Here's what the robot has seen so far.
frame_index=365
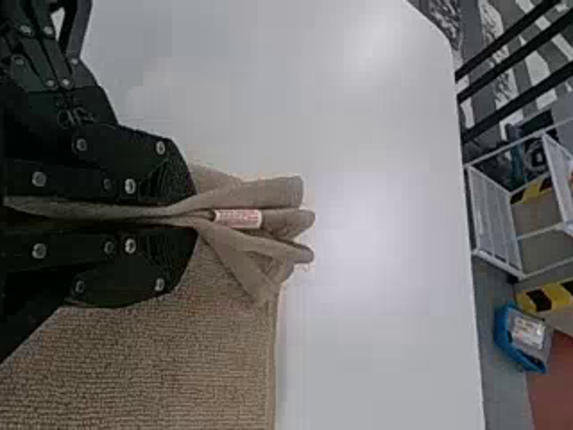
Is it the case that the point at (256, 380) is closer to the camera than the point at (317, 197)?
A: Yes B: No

A: Yes

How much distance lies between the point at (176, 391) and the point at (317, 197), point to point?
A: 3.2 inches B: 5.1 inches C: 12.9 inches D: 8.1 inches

D: 8.1 inches

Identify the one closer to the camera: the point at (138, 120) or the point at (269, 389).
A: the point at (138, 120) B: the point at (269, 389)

B: the point at (269, 389)

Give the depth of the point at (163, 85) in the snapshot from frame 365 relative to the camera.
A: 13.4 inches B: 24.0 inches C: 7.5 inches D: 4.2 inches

A: 13.4 inches

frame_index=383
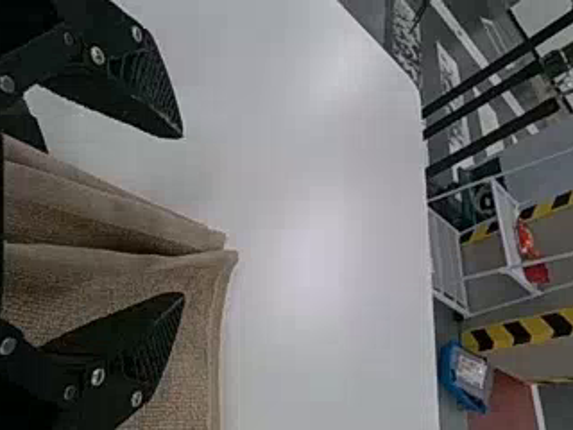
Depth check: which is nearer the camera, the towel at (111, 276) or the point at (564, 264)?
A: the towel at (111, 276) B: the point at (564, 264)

A: the towel at (111, 276)

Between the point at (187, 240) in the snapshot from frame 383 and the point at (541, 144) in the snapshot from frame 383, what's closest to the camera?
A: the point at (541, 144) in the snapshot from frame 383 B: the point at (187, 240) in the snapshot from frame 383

B: the point at (187, 240) in the snapshot from frame 383

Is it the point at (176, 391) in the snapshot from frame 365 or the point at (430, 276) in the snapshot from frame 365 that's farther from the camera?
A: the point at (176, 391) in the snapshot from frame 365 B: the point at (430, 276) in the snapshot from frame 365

B: the point at (430, 276) in the snapshot from frame 365

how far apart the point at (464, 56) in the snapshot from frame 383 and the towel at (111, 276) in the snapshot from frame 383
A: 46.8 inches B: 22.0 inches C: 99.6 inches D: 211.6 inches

D: 211.6 inches

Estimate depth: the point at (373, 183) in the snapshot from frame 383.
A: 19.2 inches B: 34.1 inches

A: 19.2 inches

